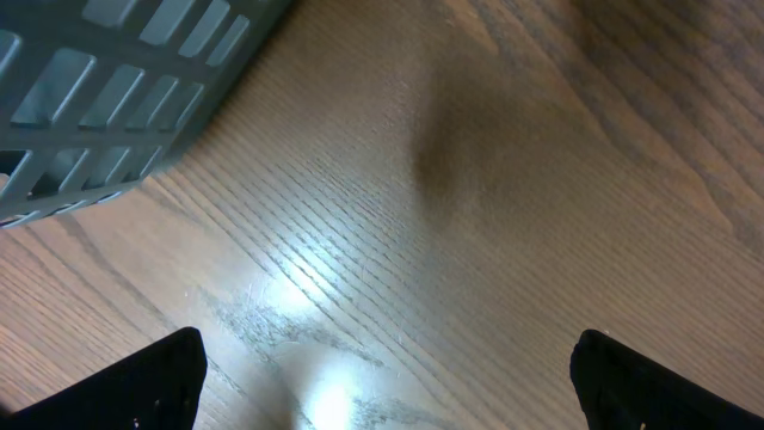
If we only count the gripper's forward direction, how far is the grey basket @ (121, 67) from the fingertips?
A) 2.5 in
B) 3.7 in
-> A) 2.5 in
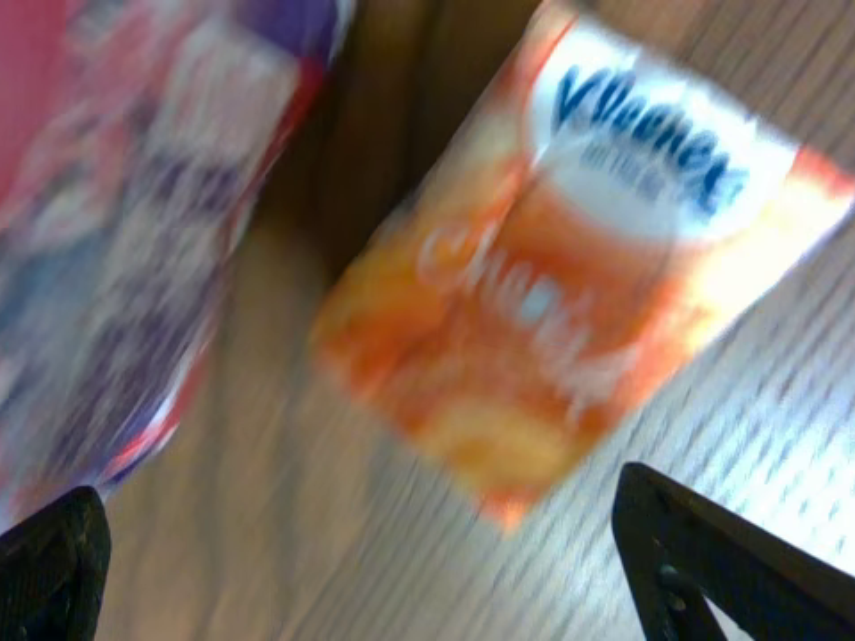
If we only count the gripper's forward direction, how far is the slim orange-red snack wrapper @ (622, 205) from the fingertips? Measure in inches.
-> 0.5 in
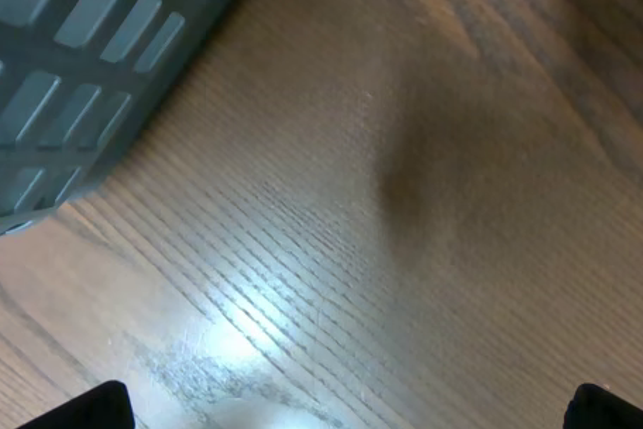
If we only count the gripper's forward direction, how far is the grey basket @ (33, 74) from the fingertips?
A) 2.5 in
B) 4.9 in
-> A) 2.5 in
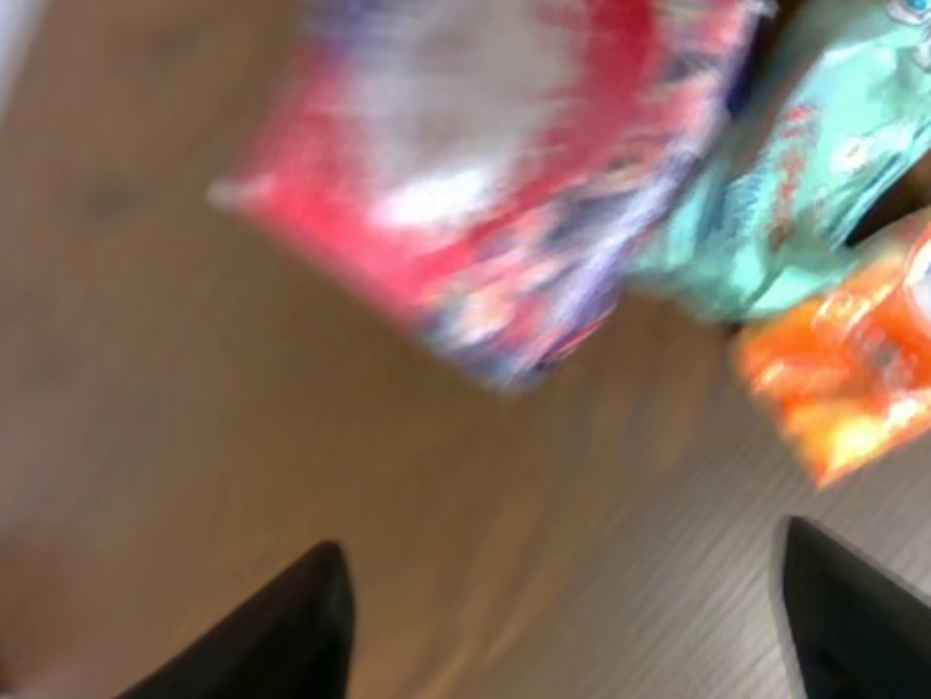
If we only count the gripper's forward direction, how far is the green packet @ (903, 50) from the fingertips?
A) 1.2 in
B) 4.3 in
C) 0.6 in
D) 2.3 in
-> B) 4.3 in
